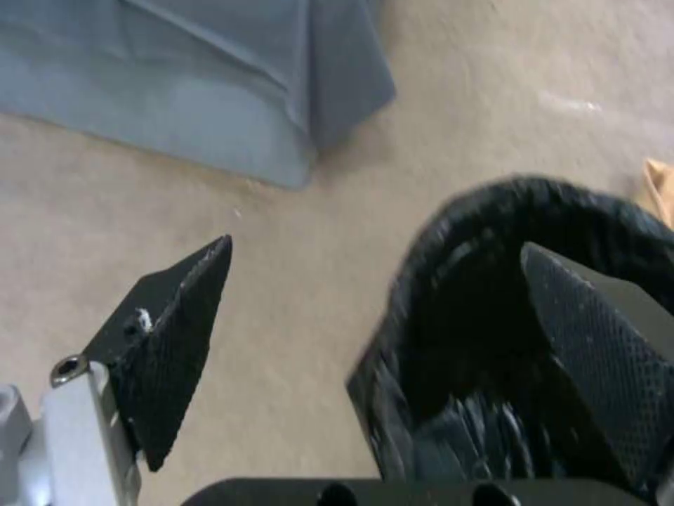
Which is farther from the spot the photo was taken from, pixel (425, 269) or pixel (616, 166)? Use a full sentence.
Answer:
In terms of distance to the camera, between pixel (425, 269) and pixel (616, 166) the larger belongs to pixel (616, 166).
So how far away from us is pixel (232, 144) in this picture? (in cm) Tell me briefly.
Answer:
Pixel (232, 144) sits 53.7 cm from the camera.
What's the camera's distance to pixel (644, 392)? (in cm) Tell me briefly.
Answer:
Pixel (644, 392) has a depth from the camera of 7.4 cm.
